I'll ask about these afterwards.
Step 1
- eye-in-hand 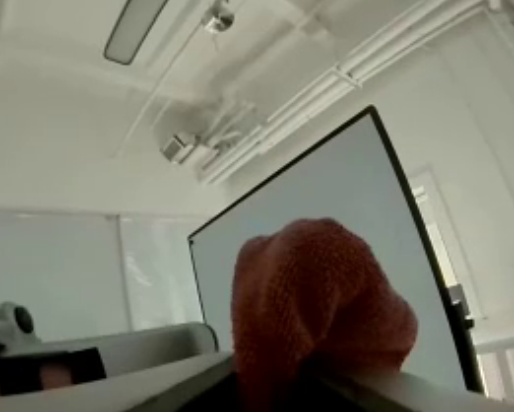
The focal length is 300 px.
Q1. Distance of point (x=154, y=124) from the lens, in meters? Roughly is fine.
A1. 3.4 meters

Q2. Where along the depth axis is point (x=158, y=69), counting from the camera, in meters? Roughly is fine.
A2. 2.9 meters

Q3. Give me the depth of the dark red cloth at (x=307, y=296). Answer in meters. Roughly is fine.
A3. 0.1 meters

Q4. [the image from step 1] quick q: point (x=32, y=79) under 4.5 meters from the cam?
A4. Yes

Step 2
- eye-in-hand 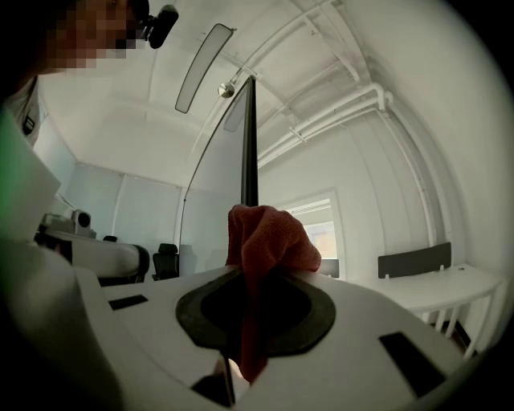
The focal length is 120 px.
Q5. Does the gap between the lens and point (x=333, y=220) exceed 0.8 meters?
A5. Yes

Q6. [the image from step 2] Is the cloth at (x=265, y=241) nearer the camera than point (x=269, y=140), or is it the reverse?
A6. The cloth at (x=265, y=241)

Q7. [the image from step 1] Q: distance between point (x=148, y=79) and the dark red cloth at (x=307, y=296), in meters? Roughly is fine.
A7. 3.5 meters

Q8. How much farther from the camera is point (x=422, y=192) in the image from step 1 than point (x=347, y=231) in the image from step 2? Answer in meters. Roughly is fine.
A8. 0.9 meters

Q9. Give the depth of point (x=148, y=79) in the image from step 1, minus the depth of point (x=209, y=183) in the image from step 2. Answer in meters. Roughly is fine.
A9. 2.7 meters

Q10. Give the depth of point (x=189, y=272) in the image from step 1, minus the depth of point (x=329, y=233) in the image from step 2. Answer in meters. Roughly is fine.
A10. 1.4 meters

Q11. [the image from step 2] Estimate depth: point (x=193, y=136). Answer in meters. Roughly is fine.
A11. 2.7 meters

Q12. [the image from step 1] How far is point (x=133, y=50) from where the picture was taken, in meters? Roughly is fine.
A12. 1.7 meters

